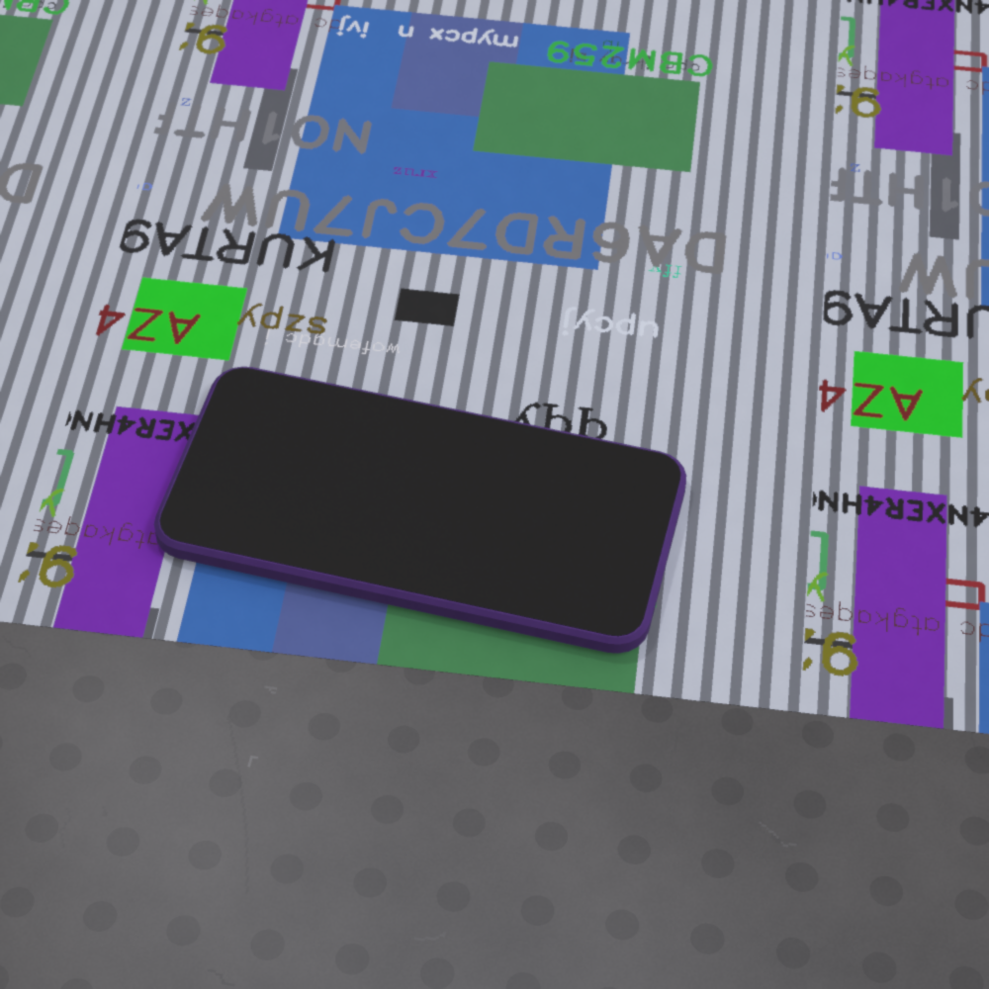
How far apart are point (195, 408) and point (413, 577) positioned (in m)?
0.104

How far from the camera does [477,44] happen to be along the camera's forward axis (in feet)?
2.951

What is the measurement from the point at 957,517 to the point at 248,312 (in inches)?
9.76

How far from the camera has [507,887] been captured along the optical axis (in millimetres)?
686

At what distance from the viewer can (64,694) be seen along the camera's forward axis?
2.374ft

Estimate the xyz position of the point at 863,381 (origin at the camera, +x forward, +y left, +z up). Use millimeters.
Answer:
(802, -124, 38)

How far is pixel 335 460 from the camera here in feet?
2.521

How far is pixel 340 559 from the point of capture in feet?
2.444

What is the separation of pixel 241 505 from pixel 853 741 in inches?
8.04

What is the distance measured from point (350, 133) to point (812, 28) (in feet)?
0.599

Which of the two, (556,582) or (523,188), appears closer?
(556,582)

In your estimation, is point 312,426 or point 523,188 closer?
point 312,426

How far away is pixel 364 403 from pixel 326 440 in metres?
0.020

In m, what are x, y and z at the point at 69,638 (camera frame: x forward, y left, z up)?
(0.736, 0.131, -0.044)

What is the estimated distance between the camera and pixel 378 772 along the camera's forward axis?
2.324 ft

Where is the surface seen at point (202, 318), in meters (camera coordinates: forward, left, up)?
(0.815, 0.100, 0.060)

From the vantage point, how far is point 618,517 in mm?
756

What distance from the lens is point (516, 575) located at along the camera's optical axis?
0.742m

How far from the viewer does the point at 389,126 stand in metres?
0.872

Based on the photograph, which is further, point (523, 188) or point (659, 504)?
point (523, 188)

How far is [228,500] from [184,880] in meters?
0.130
